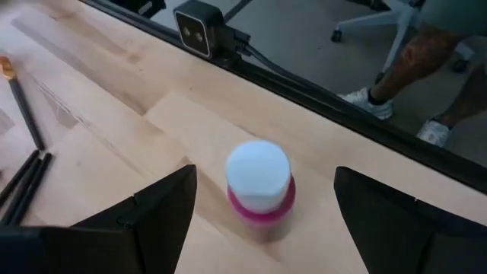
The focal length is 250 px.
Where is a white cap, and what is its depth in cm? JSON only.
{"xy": [257, 160], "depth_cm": 10.5}
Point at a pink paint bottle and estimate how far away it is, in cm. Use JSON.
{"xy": [261, 190], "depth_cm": 10.0}
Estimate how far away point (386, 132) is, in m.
0.218
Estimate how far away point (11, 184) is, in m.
0.227
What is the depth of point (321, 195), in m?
0.193
